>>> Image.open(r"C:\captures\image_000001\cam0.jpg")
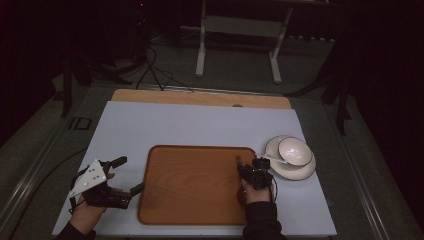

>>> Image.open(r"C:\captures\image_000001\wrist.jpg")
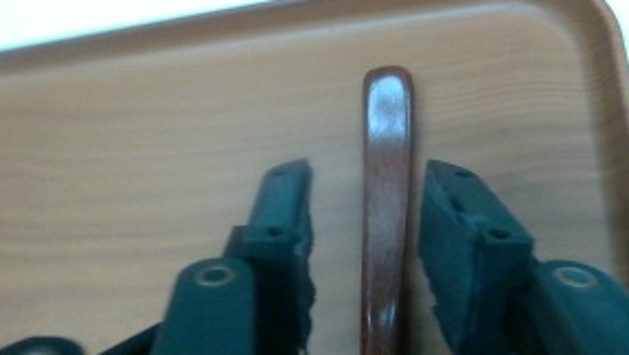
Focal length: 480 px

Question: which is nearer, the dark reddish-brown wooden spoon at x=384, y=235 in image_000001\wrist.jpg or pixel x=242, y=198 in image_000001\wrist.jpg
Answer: the dark reddish-brown wooden spoon at x=384, y=235 in image_000001\wrist.jpg

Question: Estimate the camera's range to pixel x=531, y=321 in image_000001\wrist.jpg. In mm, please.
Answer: 67 millimeters

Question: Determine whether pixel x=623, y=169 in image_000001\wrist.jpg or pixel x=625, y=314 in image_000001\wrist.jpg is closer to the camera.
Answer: pixel x=625, y=314 in image_000001\wrist.jpg

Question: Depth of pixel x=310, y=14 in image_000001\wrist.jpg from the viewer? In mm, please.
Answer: 179 millimeters

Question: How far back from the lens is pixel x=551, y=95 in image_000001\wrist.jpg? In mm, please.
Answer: 140 millimeters

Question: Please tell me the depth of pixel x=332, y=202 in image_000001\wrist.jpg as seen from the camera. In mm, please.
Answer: 149 millimeters

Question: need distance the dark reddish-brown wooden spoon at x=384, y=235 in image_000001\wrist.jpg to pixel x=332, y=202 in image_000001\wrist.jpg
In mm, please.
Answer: 21 millimeters

